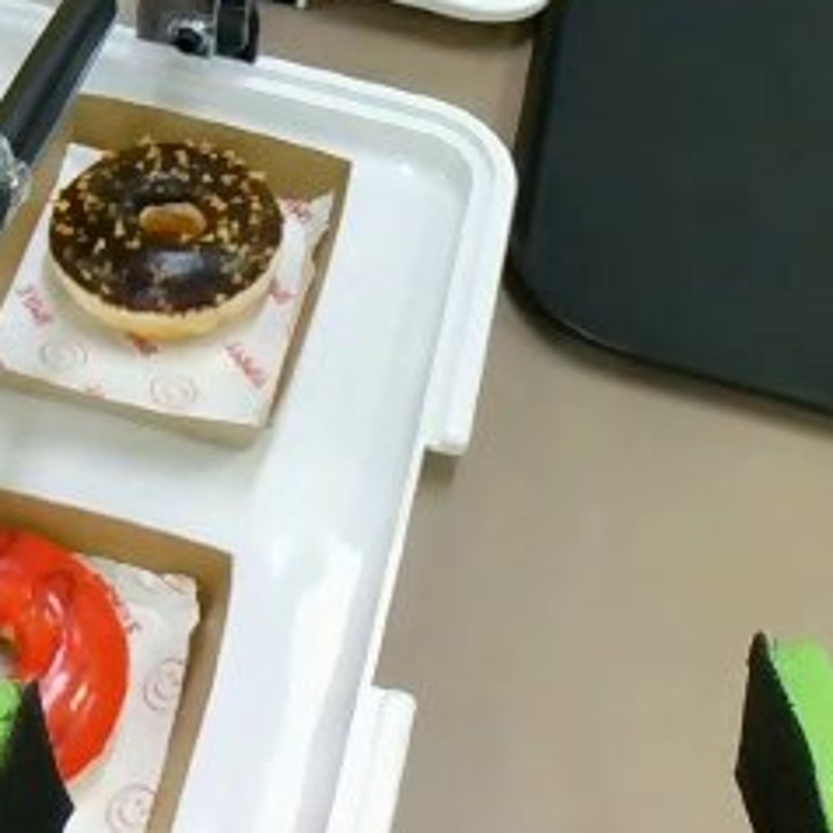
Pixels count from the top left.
Query: Please give distance of the black tray at (764, 211) from the crumb-topped chocolate donut at (166, 229). Give it in mm. Digits only.
Result: 296
Query: How much is the width of the crumb-topped chocolate donut at (166, 229)? Give it in mm. Digits only.
Result: 91
Query: Need the closer of the crumb-topped chocolate donut at (166, 229) and the black tray to the camera.
Result: crumb-topped chocolate donut
